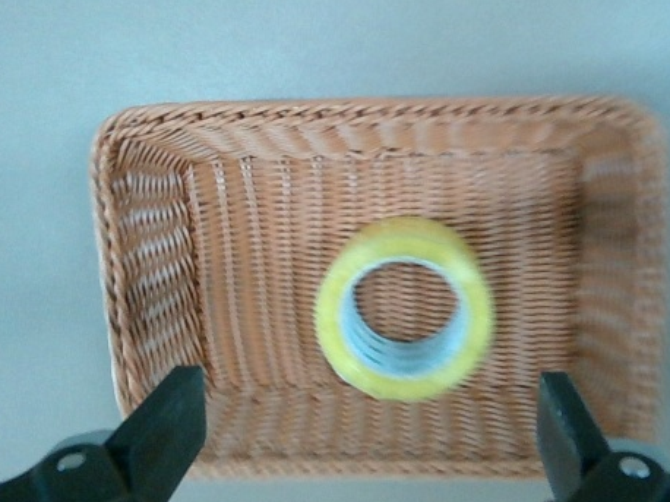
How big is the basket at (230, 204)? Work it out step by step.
Physical size ≈ 34.4 cm
Edge pixels: (104, 292), (663, 286)
Apparent size = √((663 - 104)² + (292 - 286)²) = 559 px
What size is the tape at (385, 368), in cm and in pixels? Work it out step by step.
Physical size ≈ 11.7 cm
Edge pixels: (367, 227), (436, 394)
Apparent size = √((436 - 367)² + (394 - 227)²) = 181 px
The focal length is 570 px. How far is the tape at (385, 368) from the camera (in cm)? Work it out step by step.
Depth = focal length · physical size / apparent size = 570 · 11.7 / 181 = 36.8 cm
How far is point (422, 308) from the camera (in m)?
0.412
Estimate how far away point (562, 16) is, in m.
0.377
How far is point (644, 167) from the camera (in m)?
0.337
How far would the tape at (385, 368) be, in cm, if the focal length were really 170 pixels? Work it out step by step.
Depth = focal length · physical size / apparent size = 170 · 11.7 / 181 = 11.0 cm
